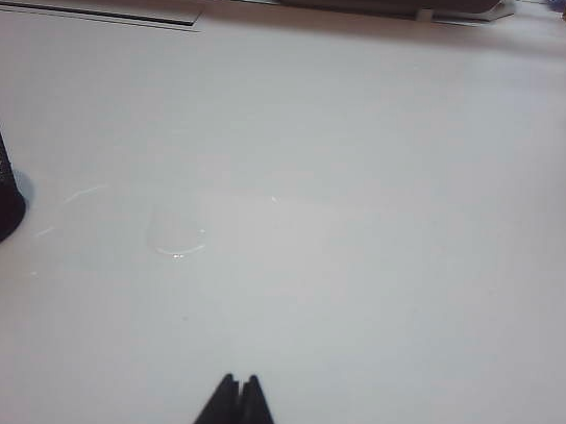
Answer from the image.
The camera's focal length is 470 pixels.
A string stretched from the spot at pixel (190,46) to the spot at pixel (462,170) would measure 0.35 metres.
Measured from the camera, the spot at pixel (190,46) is 0.56 metres away.
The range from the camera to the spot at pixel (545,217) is 0.35 metres.
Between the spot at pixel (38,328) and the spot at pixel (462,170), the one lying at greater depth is the spot at pixel (462,170).
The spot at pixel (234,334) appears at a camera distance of 0.25 metres.
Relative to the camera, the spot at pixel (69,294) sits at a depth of 0.26 metres.
